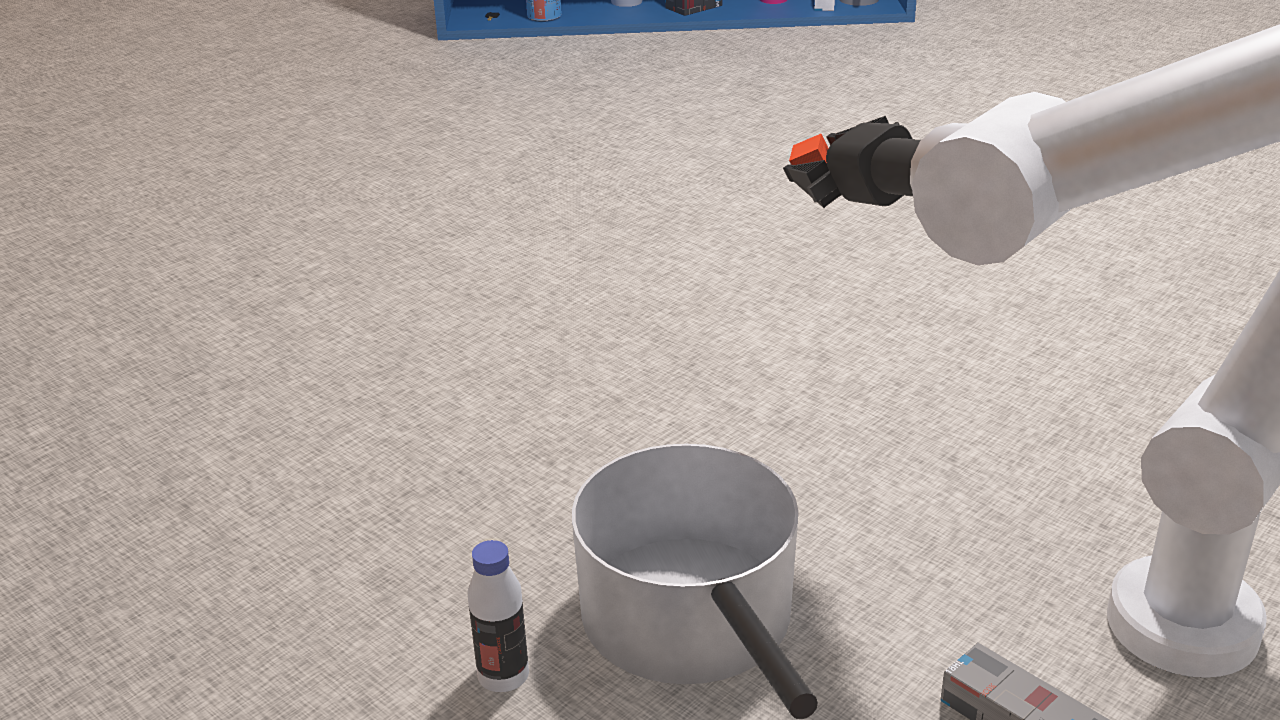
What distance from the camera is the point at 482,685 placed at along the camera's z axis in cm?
120.0

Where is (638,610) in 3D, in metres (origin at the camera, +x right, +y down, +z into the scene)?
(-0.001, 0.211, 1.160)

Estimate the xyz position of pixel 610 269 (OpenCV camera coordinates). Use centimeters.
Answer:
(-3.9, -12.1, 183.6)

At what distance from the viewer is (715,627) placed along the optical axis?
45.77 inches

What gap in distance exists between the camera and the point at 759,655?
1044 mm

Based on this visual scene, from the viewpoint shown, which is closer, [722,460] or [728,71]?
[722,460]

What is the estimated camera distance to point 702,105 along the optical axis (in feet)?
7.59

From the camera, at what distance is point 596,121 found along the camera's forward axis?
7.437 ft

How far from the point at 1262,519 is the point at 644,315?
74.4 cm

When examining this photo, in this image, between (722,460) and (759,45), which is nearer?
(722,460)

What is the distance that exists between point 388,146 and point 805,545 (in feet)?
3.77

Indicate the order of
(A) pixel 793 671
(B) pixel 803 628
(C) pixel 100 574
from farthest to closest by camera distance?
(C) pixel 100 574, (B) pixel 803 628, (A) pixel 793 671

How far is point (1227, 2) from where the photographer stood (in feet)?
8.83

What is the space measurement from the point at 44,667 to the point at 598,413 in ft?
2.03

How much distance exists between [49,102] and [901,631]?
1.85m

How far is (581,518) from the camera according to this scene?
4.106 feet

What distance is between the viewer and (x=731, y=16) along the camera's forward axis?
2.64 m
